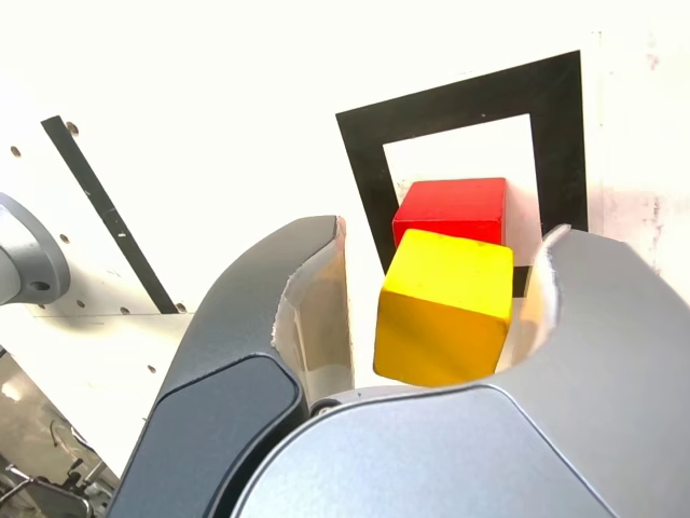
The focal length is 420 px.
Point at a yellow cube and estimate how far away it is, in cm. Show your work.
Location: (446, 294)
Opposite edges: (380, 300), (509, 324)
Apparent size = √((509 − 380)² + (324 − 300)²) = 131 px
Actual size ≈ 3.9 cm
Depth = focal length × actual size ÷ apparent size = 420 × 3.9 ÷ 131 = 12.5 cm
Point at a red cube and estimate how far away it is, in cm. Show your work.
Location: (451, 207)
Opposite edges: (396, 213), (503, 211)
Apparent size = √((503 − 396)² + (213 − 211)²) = 107 px
Actual size ≈ 4.0 cm
Depth = focal length × actual size ÷ apparent size = 420 × 4.0 ÷ 107 = 15.7 cm
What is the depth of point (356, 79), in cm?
17.9
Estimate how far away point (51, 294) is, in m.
0.34
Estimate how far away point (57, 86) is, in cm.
23.8
